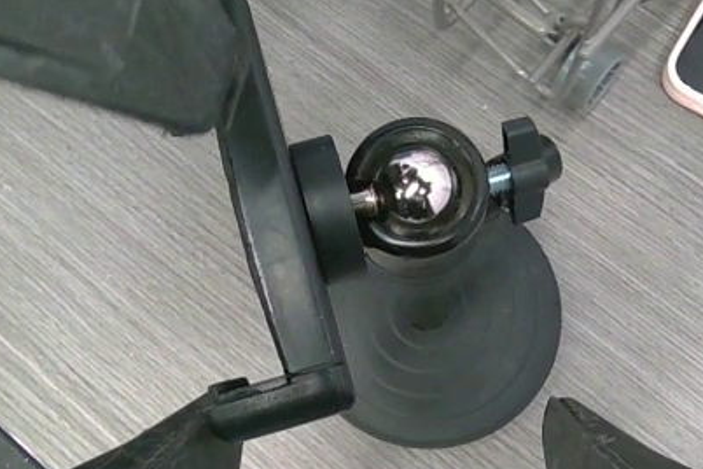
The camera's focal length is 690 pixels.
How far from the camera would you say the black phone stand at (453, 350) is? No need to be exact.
28 cm
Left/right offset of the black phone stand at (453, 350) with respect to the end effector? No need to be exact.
right 2 cm
